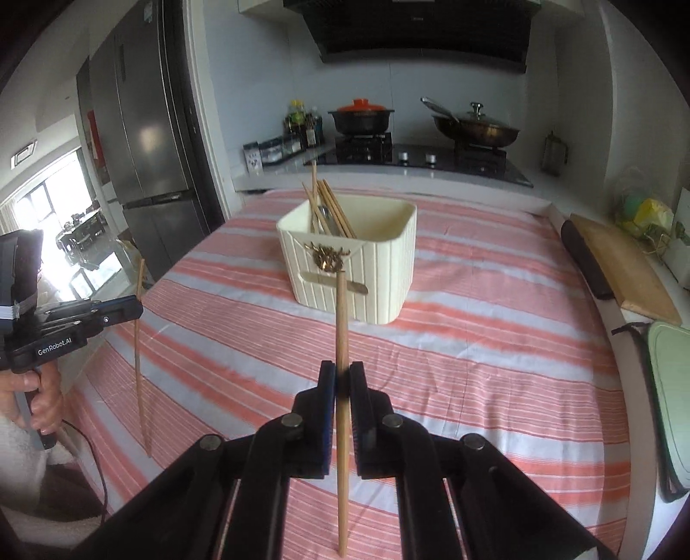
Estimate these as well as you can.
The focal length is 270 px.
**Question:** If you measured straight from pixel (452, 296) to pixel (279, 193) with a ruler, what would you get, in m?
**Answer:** It's about 0.630 m.

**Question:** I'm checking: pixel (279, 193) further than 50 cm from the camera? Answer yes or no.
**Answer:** yes

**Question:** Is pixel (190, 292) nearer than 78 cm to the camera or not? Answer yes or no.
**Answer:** yes

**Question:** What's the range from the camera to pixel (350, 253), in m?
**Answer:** It's roughly 0.285 m from the lens.

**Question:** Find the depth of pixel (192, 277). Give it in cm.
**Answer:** The depth is 47.3 cm.

